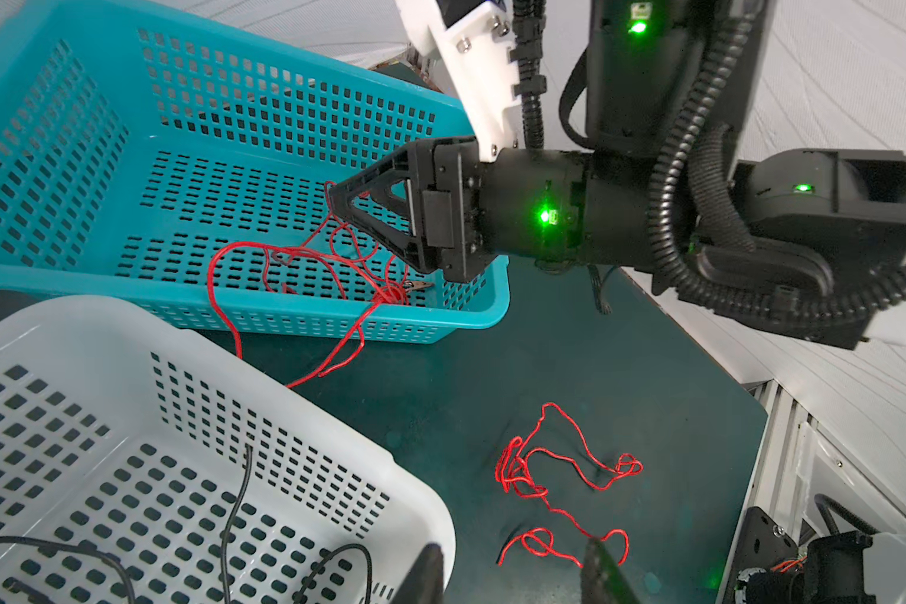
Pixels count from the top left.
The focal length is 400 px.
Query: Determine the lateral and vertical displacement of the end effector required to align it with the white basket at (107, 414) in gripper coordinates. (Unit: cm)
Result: 25.9 cm left, then 6.5 cm down.
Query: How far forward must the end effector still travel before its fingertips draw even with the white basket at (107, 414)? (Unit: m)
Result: 0.145 m.
